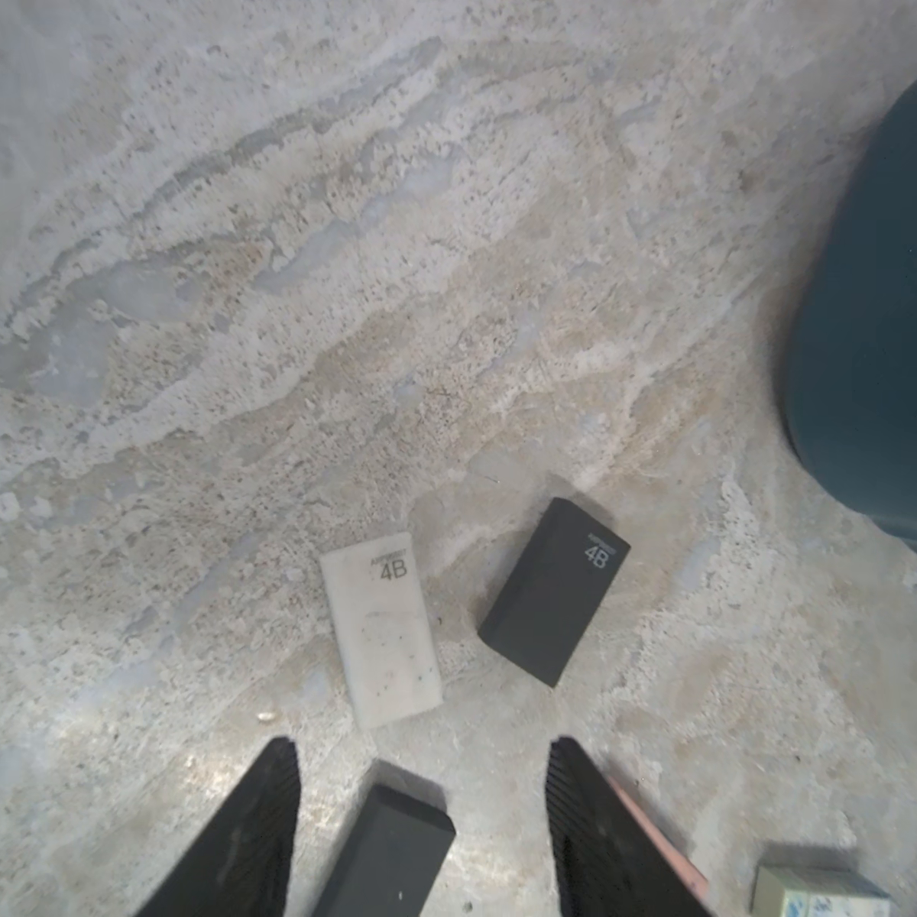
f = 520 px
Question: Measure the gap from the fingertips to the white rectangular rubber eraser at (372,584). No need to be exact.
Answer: 46 mm

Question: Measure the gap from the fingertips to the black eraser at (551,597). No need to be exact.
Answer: 61 mm

